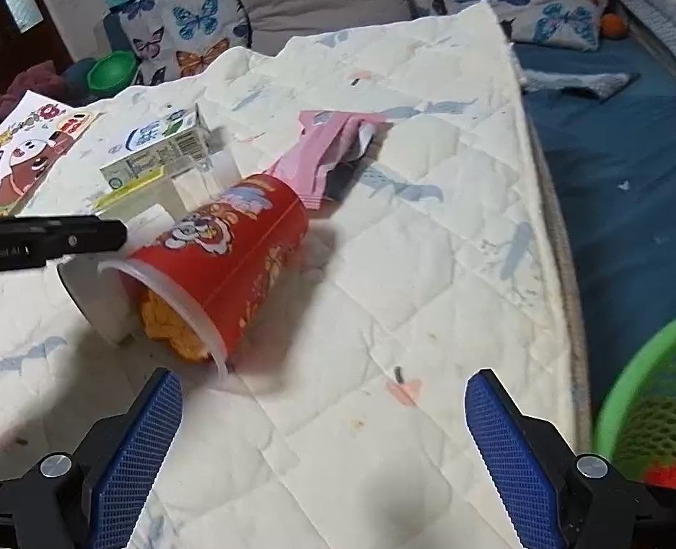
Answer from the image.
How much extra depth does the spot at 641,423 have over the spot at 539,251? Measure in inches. Approx. 1.7 inches
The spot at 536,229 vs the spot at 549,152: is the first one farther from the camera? No
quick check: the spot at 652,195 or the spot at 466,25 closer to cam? The spot at 466,25
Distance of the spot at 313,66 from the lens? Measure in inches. Approx. 19.2 inches
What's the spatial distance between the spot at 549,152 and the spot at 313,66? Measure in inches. Approx. 20.1 inches
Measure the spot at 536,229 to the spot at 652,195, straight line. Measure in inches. Approx. 22.4 inches
